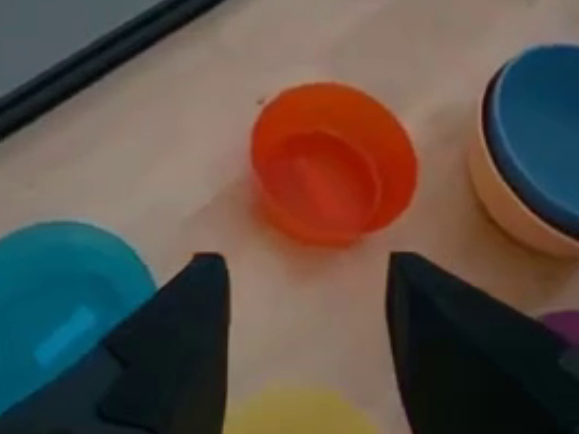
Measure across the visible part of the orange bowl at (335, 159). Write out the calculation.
True size ≈ 11.8 cm
Edges: (252, 163), (415, 163)
Size in pixels = 415 - 252 = 163 px
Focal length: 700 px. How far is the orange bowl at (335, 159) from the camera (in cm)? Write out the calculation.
Distance from the camera = focal length * true size / size in pixels = 700 * 11.8 / 163 = 50.7 cm
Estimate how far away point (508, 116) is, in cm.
52.2
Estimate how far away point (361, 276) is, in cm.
49.8
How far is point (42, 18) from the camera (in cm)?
140.5
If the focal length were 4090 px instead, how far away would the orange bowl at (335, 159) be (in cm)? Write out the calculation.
Distance from the camera = focal length * true size / size in pixels = 4090 * 11.8 / 163 = 296.1 cm
